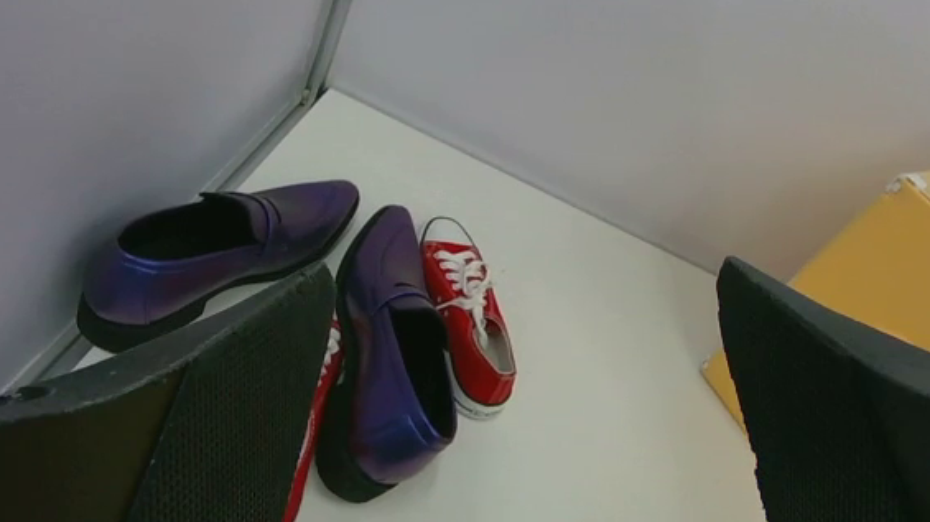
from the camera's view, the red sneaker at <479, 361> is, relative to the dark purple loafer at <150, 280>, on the right.
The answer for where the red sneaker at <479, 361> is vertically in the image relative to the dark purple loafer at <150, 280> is down.
